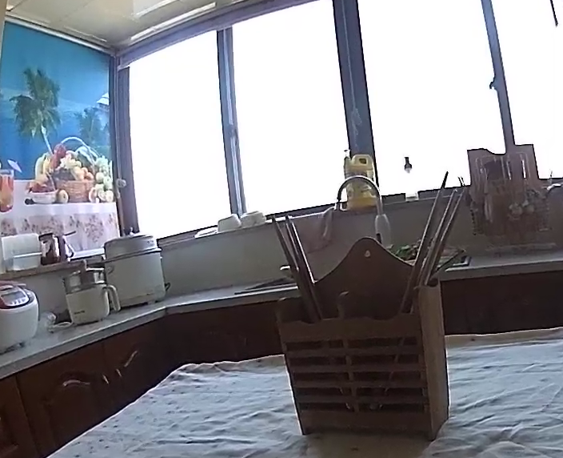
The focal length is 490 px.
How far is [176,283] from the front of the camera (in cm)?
243.1

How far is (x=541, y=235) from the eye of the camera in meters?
1.641

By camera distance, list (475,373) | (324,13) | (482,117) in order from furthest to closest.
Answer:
1. (324,13)
2. (482,117)
3. (475,373)

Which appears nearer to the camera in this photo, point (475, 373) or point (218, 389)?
point (475, 373)

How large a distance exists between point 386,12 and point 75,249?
1867 millimetres

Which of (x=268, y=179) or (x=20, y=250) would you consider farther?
(x=268, y=179)

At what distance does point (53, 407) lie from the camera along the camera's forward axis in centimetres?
120.9

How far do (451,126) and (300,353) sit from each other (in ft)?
6.235

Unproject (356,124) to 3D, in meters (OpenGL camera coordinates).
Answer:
(0.328, 0.494, -2.268)

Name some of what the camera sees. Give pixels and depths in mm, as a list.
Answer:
- holder (367, 369): 426 mm

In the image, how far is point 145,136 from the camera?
273.8cm

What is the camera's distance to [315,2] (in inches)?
93.94

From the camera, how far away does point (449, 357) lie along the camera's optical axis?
2.085 feet

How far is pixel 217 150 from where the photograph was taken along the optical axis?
100.82 inches

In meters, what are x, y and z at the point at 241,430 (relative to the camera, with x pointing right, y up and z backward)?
(-0.049, -0.213, -0.504)

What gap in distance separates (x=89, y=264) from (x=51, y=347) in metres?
0.930

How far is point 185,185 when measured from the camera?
2.633 meters

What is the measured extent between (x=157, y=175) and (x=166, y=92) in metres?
0.470
